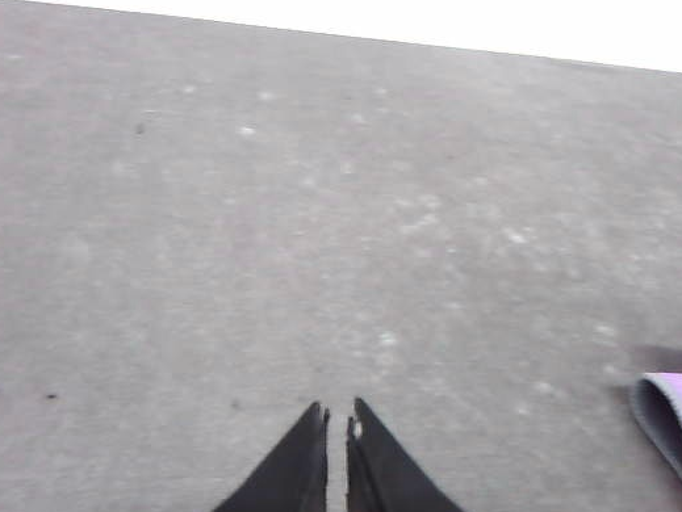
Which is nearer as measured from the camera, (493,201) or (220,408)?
(220,408)

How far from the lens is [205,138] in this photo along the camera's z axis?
0.450 metres

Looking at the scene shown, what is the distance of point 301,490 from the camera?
0.087 metres

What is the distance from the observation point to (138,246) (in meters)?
0.332

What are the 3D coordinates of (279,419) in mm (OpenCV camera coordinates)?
(-26, 69, 250)

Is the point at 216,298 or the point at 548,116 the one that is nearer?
the point at 216,298

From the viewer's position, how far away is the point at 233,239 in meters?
0.350

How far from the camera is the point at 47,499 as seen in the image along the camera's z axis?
0.679 feet

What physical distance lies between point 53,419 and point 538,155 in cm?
42.6

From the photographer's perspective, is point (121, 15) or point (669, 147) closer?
point (669, 147)

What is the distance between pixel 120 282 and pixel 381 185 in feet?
0.663

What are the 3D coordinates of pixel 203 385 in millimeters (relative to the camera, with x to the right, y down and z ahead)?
(-60, 57, 258)

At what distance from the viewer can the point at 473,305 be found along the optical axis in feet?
1.094

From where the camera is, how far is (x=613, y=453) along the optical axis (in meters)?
0.262

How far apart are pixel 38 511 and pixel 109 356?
7.5cm

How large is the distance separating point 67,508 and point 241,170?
0.262 meters

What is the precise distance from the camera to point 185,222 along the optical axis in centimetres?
35.7

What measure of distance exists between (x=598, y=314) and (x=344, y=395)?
0.168 meters

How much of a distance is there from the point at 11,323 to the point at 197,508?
129mm

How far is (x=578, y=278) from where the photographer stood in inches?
14.57

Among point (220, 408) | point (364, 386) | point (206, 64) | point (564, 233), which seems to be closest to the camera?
point (220, 408)

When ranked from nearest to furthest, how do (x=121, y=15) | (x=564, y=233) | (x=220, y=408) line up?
(x=220, y=408), (x=564, y=233), (x=121, y=15)

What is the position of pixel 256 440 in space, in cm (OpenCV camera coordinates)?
(-3.4, 7.5, 24.0)
